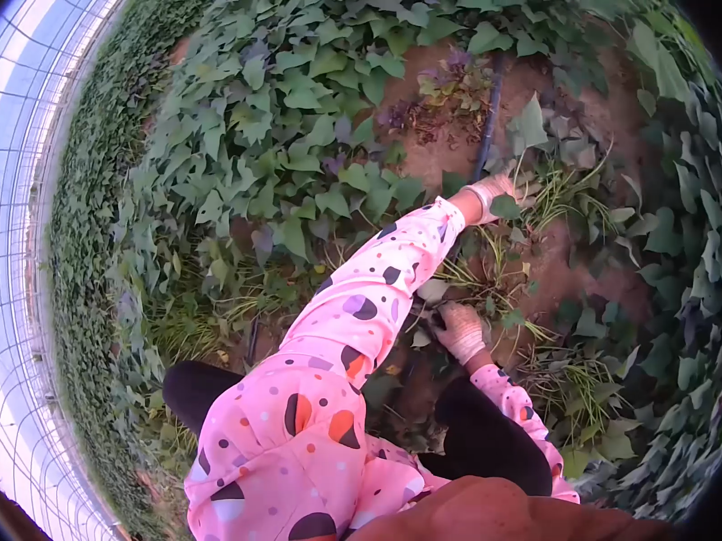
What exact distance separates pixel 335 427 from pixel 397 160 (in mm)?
561

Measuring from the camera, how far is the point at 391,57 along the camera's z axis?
487mm

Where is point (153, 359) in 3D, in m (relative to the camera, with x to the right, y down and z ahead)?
(-0.607, 0.267, 0.620)

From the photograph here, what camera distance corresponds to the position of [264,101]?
19.25 inches

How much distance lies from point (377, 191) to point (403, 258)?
21.5 centimetres

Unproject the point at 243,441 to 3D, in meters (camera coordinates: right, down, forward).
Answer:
(-0.068, 0.101, 0.130)

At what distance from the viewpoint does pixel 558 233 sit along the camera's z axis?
0.531m

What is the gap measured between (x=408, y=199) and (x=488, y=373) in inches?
13.91

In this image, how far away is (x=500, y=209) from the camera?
42.7 centimetres

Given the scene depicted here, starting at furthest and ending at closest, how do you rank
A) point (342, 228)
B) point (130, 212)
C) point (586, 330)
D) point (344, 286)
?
point (130, 212) > point (342, 228) > point (586, 330) > point (344, 286)

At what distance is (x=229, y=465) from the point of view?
0.120 m

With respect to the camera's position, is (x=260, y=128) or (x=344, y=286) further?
(x=260, y=128)

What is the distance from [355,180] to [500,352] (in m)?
0.498

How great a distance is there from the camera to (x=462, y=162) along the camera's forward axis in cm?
59.8

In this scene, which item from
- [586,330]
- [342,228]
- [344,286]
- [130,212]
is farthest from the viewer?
[130,212]

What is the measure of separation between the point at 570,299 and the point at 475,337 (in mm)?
280

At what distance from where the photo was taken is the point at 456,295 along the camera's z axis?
22.79 inches

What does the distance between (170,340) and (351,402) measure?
2.592 feet

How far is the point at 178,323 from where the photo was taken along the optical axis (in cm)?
71.5

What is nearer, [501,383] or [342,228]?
[501,383]

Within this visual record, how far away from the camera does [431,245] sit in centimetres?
33.4

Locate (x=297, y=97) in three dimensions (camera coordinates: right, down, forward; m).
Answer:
(-0.130, -0.370, 0.499)

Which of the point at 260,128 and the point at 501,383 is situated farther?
the point at 260,128
